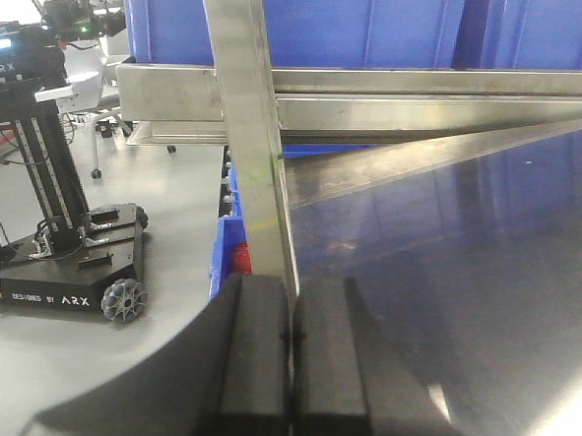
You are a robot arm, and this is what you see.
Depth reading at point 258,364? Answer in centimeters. 8.3 cm
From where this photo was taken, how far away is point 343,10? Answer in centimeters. 61.7 cm
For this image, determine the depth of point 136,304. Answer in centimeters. 157.1 cm
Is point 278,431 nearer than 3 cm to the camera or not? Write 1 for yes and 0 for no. 0
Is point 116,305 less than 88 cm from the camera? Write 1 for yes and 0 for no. 0
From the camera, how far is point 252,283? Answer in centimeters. 10.8 cm
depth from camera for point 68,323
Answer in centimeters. 157.2 cm
